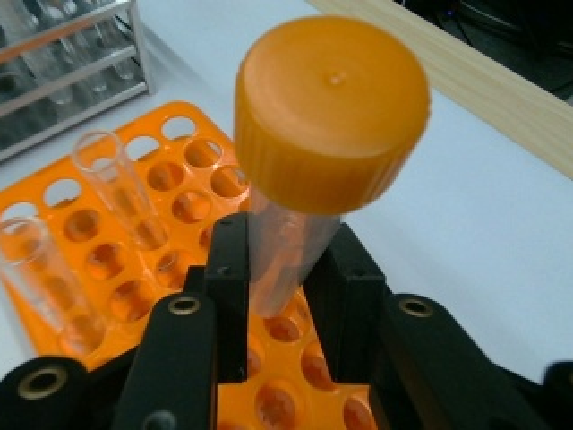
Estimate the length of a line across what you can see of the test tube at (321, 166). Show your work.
Real size ~ 2.0 cm
Endpoints: (240, 166), (401, 166)
Size in the image = 401 - 240 = 161 px
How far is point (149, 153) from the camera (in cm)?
20.2
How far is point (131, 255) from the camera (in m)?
0.17
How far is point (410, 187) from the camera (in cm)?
24.6
